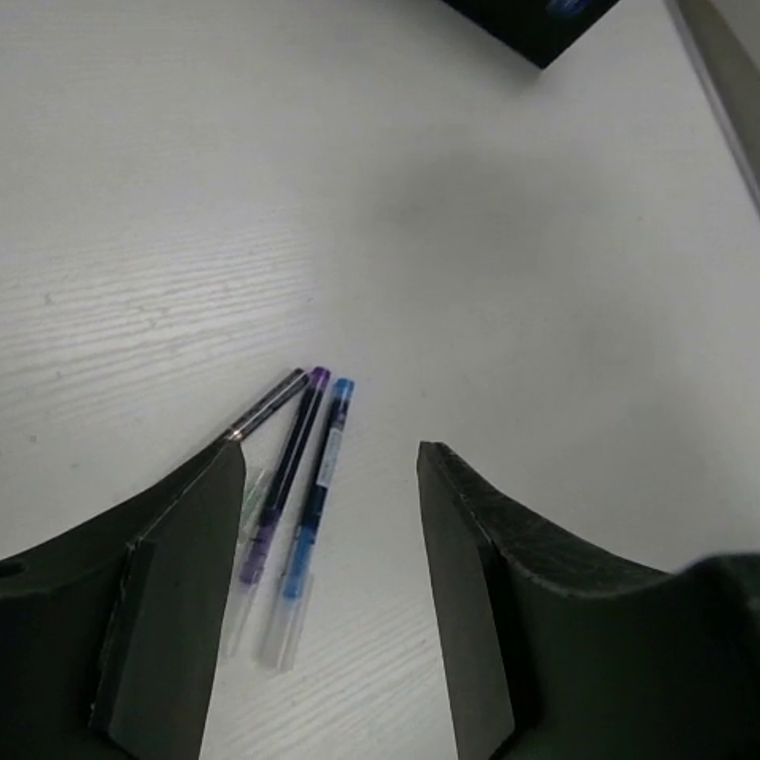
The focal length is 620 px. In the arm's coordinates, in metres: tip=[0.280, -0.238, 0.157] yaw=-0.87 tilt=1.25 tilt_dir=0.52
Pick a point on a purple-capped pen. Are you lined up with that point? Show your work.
Purple-capped pen: at (244, 589)
Spot straight below the gripper: (189, 517)
Gap right in the picture ~ 0.027 m
Gap up in the picture ~ -0.030 m
Picture right, in the arm's axes = (cos(yaw), sin(yaw)) = (cos(-0.87), sin(-0.87)) = (0.645, -0.764)
Picture up, in the arm's axes = (-sin(yaw), cos(yaw)) = (0.764, 0.645)
Move = gap right * picture right + gap up * picture up = 0.027 * (0.645, -0.764) + (-0.030) * (0.764, 0.645) = (-0.006, -0.040) m
Target = tip + move = (0.280, -0.238) + (-0.006, -0.040) = (0.274, -0.278) m
Length of the move = sqrt((-0.006)**2 + (-0.040)**2) = 0.040 m
Lined up (within 0.02 m)? 0.040 >= 0.02, so no
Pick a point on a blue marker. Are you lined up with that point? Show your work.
Blue marker: at (296, 584)
Spot straight below the gripper: (189, 517)
Gap right in the picture ~ 0.050 m
Gap up in the picture ~ -0.029 m
Picture right, in the arm's axes = (cos(yaw), sin(yaw)) = (cos(-0.87), sin(-0.87)) = (0.645, -0.764)
Picture up, in the arm's axes = (-sin(yaw), cos(yaw)) = (0.764, 0.645)
Move = gap right * picture right + gap up * picture up = 0.050 * (0.645, -0.764) + (-0.029) * (0.764, 0.645) = (0.010, -0.057) m
Target = tip + move = (0.280, -0.238) + (0.010, -0.057) = (0.290, -0.295) m
Length of the move = sqrt(0.010**2 + (-0.057)**2) = 0.058 m
Lined up (within 0.02 m)? 0.058 >= 0.02, so no
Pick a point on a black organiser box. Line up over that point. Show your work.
Black organiser box: at (541, 27)
Spot straight below the gripper: (189, 517)
Gap right in the picture ~ 0.216 m
Gap up in the picture ~ 0.348 m
Picture right, in the arm's axes = (cos(yaw), sin(yaw)) = (cos(-0.87), sin(-0.87)) = (0.645, -0.764)
Picture up, in the arm's axes = (-sin(yaw), cos(yaw)) = (0.764, 0.645)
Move = gap right * picture right + gap up * picture up = 0.216 * (0.645, -0.764) + 0.348 * (0.764, 0.645) = (0.405, 0.059) m
Target = tip + move = (0.280, -0.238) + (0.405, 0.059) = (0.685, -0.179) m
Length of the move = sqrt(0.405**2 + 0.059**2) = 0.409 m
Lined up already (within 0.02 m)? 0.409 >= 0.02, so no
